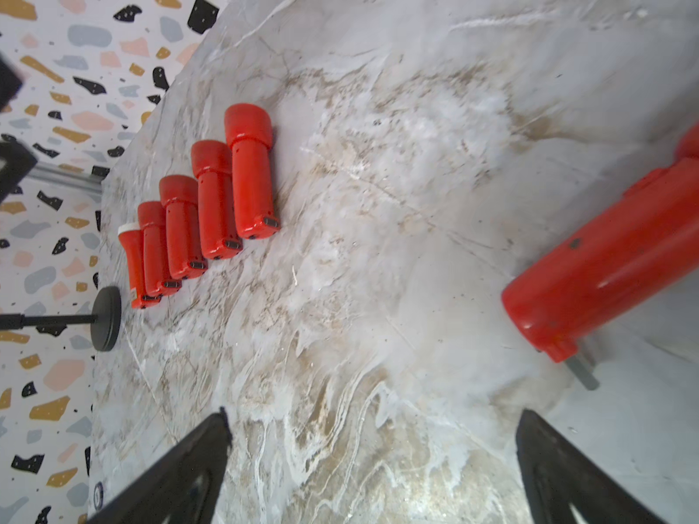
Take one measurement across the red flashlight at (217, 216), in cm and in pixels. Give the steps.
Real span ≈ 12.3 cm
Edges: (208, 140), (223, 258)
Span in the image = sqrt((223 - 208)^2 + (258 - 140)^2) = 119 px
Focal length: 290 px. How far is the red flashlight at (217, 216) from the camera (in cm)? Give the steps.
Distance from the camera = focal length * real span / span in the image = 290 * 12.3 / 119 = 30.0 cm
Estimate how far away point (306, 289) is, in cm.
26.4
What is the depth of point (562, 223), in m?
0.157
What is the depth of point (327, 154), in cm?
26.7
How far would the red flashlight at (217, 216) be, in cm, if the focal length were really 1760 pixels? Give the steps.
Distance from the camera = focal length * real span / span in the image = 1760 * 12.3 / 119 = 181.9 cm
